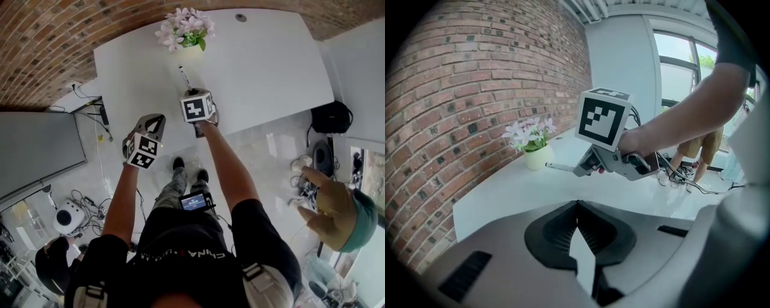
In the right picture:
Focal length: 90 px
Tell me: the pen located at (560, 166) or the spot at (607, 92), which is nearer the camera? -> The spot at (607, 92).
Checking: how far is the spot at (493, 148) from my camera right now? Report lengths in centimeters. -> 36.1 centimeters.
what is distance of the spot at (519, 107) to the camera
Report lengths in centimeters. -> 45.2 centimeters.
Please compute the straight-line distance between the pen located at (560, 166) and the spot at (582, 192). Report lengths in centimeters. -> 9.8 centimeters.
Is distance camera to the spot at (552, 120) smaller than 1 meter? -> Yep.
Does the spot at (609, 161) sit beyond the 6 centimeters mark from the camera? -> Yep.
